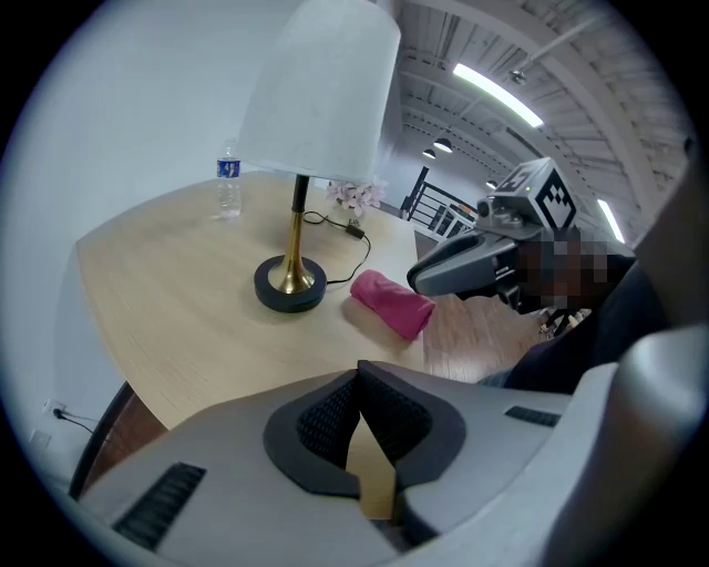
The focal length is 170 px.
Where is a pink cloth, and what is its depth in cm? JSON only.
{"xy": [404, 310], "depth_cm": 28.3}
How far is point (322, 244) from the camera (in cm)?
44.5
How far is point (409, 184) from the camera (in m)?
4.36
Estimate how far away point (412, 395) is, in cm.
6.5
